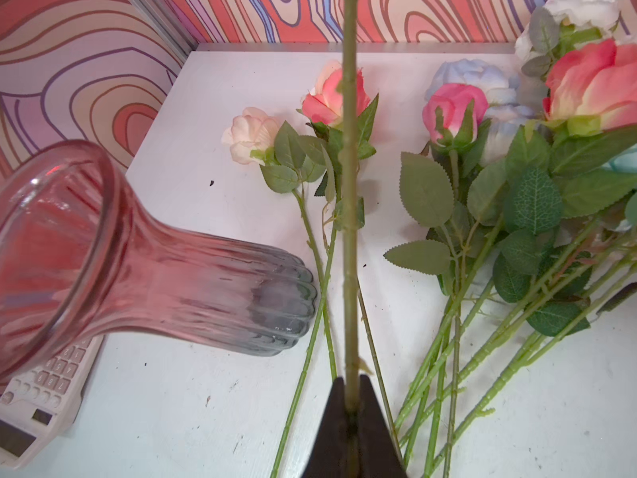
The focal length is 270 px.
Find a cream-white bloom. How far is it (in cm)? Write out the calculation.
Pixel: (253, 132)
Edges: (237, 162), (261, 110)
Size in pixels = sqrt((261 - 237)**2 + (162 - 110)**2) = 57 px
True size ~ 7.0 cm
Distance = focal length * true size / size in pixels = 270 * 7.0 / 57 = 33.2 cm
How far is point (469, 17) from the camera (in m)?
0.339
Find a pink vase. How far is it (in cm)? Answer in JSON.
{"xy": [88, 269], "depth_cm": 9.7}
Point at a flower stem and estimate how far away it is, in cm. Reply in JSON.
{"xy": [321, 277], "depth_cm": 30.1}
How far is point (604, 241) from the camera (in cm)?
19.9
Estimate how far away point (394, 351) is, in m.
0.259
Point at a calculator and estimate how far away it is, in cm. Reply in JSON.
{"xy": [32, 414], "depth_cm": 32.8}
